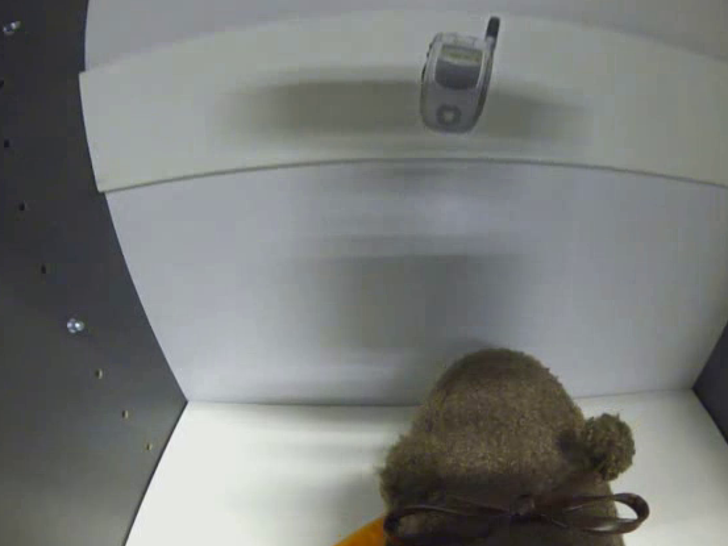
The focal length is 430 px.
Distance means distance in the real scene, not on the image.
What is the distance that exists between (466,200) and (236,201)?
0.098m

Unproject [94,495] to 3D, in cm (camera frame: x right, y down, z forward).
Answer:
(-13.3, 11.1, 14.8)

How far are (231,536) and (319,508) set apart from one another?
48 mm

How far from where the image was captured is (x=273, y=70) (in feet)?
0.494

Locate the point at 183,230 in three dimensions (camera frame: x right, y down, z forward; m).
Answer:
(-0.086, -0.025, 0.193)

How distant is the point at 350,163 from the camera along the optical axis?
17.0cm

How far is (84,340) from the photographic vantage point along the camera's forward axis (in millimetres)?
172

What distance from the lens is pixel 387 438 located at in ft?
0.725

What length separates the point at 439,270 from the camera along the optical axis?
19.4 cm

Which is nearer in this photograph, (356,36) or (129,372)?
(356,36)

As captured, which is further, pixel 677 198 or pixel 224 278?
pixel 224 278

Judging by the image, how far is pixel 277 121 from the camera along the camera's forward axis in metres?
0.162

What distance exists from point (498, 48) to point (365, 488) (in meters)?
0.234

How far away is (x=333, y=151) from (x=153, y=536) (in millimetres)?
225

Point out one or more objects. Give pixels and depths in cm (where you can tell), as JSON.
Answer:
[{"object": "white cross rail", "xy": [220, 112], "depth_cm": 16.1}, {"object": "back wall", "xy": [431, 290], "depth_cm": 20.0}, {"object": "fuzzy brown slipper", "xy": [503, 461]}]

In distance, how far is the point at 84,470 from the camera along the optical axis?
148 millimetres

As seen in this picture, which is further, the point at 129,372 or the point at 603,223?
the point at 129,372

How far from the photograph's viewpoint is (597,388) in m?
0.228
